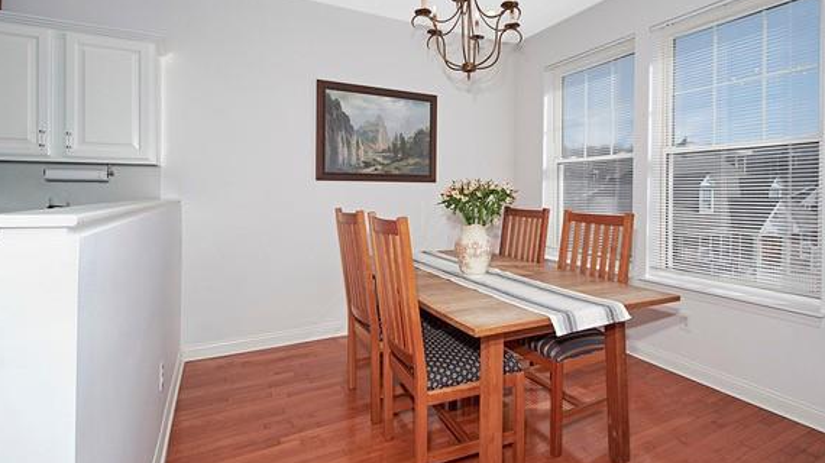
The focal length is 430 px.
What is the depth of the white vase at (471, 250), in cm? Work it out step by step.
Edge pixels: (473, 224), (473, 276)
True size ~ 27.8 cm
Apparent size = 276 - 224 = 52 px
Depth = focal length * true size / apparent size = 430 * 27.8 / 52 = 229.9 cm
